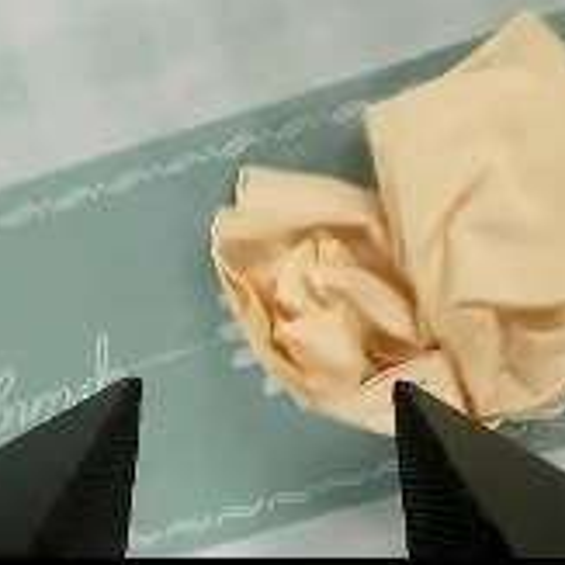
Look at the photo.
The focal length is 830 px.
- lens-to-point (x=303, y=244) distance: 0.501 metres
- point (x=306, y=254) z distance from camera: 0.500 metres
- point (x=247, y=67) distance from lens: 0.495 metres
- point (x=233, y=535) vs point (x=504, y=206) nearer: point (x=504, y=206)
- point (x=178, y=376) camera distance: 0.521 metres
